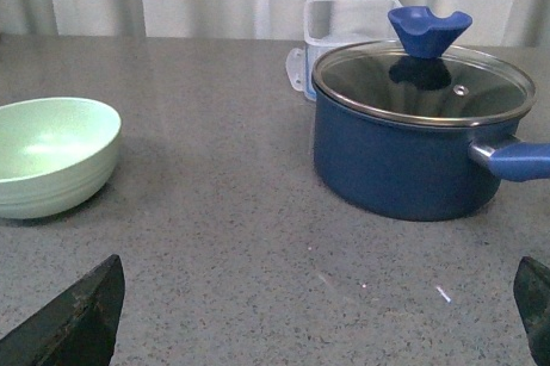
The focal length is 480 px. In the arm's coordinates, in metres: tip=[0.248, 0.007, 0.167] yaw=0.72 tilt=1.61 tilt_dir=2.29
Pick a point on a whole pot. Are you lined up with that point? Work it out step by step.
Whole pot: pixel (415, 143)
Spot straight below the gripper: below the image
Error right in the image ≈ 0.089 m
Error up in the image ≈ 0.213 m
Image right, in the arm's axes = (cos(yaw), sin(yaw)) = (cos(0.72), sin(0.72)) = (0.752, 0.659)
Image up, in the arm's axes = (-sin(yaw), cos(yaw)) = (-0.659, 0.752)
Move = error right · image right + error up · image up = 0.089 · (0.752, 0.659) + 0.213 · (-0.659, 0.752) = (-0.073, 0.219) m
Goal = tip + move = (0.248, 0.007) + (-0.073, 0.219) = (0.175, 0.226) m
Length of the move = √((-0.073)² + 0.219²) = 0.231 m
Lined up (within 0.02 m)? 0.231 ≥ 0.02, so no
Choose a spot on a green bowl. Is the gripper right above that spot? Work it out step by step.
Green bowl: pixel (30, 159)
Spot straight below the gripper: below the image
Error right in the image ≈ -0.222 m
Error up in the image ≈ 0.289 m
Image right, in the arm's axes = (cos(yaw), sin(yaw)) = (cos(0.72), sin(0.72)) = (0.752, 0.659)
Image up, in the arm's axes = (-sin(yaw), cos(yaw)) = (-0.659, 0.752)
Move = error right · image right + error up · image up = -0.222 · (0.752, 0.659) + 0.289 · (-0.659, 0.752) = (-0.357, 0.071) m
Goal = tip + move = (0.248, 0.007) + (-0.357, 0.071) = (-0.109, 0.078) m
Length of the move = √((-0.357)² + 0.071²) = 0.364 m
Lined up (within 0.02 m)? 0.364 ≥ 0.02, so no
